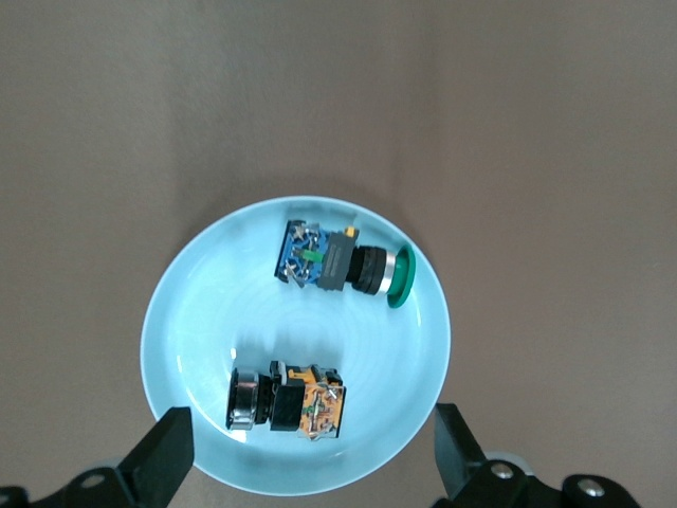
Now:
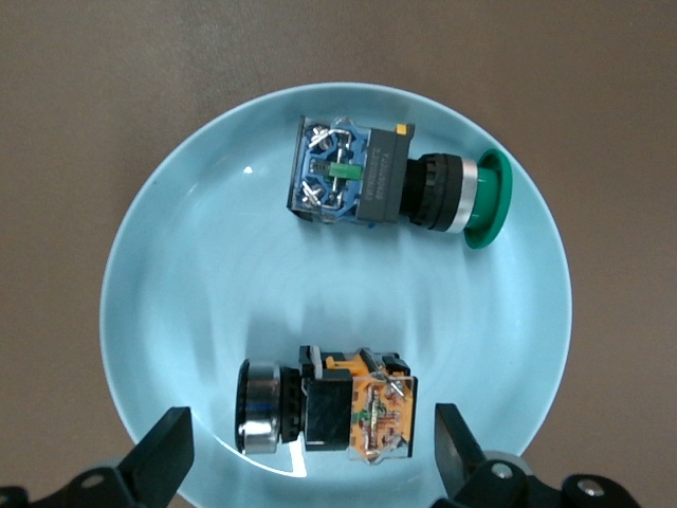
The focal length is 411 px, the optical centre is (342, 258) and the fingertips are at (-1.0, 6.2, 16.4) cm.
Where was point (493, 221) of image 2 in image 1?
[403, 291]
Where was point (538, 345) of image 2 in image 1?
[429, 370]
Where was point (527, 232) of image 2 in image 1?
[426, 299]
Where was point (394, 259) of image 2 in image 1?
[339, 308]
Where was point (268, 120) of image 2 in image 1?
[264, 213]
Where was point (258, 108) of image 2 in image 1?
[259, 208]
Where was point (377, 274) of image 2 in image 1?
[327, 317]
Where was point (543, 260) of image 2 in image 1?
[435, 317]
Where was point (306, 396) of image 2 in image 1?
[275, 395]
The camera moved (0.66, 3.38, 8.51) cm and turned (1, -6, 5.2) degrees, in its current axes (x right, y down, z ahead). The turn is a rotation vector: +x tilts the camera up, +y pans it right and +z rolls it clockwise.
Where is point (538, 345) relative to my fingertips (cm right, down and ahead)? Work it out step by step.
Same point in image 1: (429, 370)
Lens distortion: small
Without the rotation = (429, 370) rotated by (-1, 6, -5.2) degrees = (486, 371)
Parallax in x = 486 - 538 = -52 px
Pixels from centre = 486 - 342 = 144 px
Depth = (focal length * move right - pixels from centre * move ahead) / parallax = (411 * 0.66 - 144 * 8.51) / (-52) = (271.26 - 1225.44) / (-52) = -954.18 / (-52) = 18.3 cm
Right of the camera = (x - centre x) * depth / focal length = (538 - 342) * 18.3 / 411 = 8.7 cm
Down from the camera = (y - centre y) * depth / focal length = (345 - 258) * 18.3 / 411 = 3.9 cm
Offset = (right, down, depth) - fingertips = (8.7, 3.9, 18.3) - (-1.0, 6.2, 16.4) = (9.7, -2.3, 1.9) cm
Is that point where the fingertips would close? no
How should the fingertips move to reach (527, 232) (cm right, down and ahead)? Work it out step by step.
Same point in image 1: (426, 299)
Lens distortion: small
Without the rotation = (426, 299) rotated by (-1, 6, -5.2) degrees = (476, 297)
Parallax in y = 297 - 232 = 65 px
Pixels from centre = 297 - 258 = 39 px
Depth = (focal length * move down - pixels from centre * move ahead) / parallax = (411 * 3.38 - 39 * 8.51) / 65 = (1389.18 - 331.89) / 65 = 1057.29 / 65 = 16.3 cm
Right of the camera = (x - centre x) * depth / focal length = (527 - 342) * 16.3 / 411 = 7.3 cm
Down from the camera = (y - centre y) * depth / focal length = (232 - 258) * 16.3 / 411 = -1.0 cm
Offset = (right, down, depth) - fingertips = (7.3, -1.0, 16.3) - (-1.0, 6.2, 16.4) = (8.3, -7.2, -0.1) cm
Is that point where the fingertips would close? no
